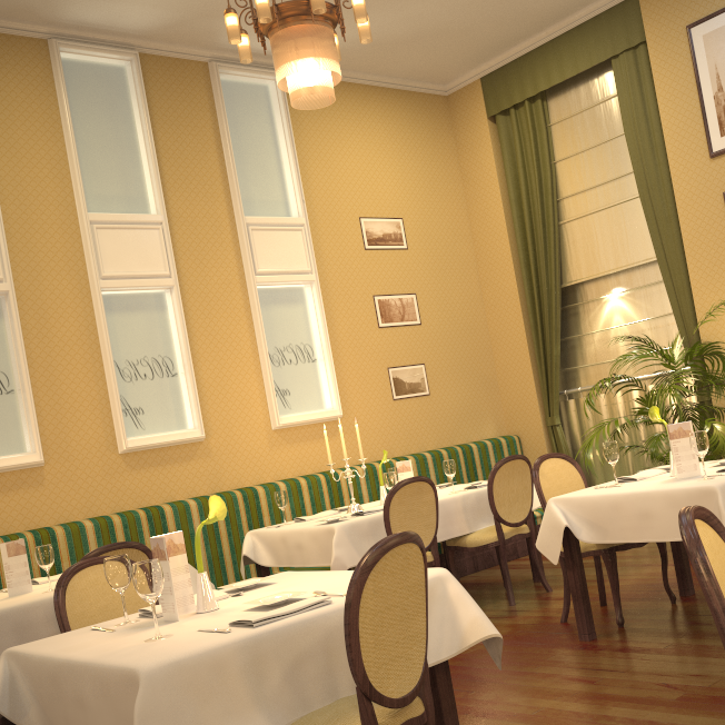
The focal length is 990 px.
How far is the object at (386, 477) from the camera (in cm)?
691.1
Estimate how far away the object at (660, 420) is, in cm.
516.4
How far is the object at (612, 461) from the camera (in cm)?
519.4
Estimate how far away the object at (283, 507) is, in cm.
659.2
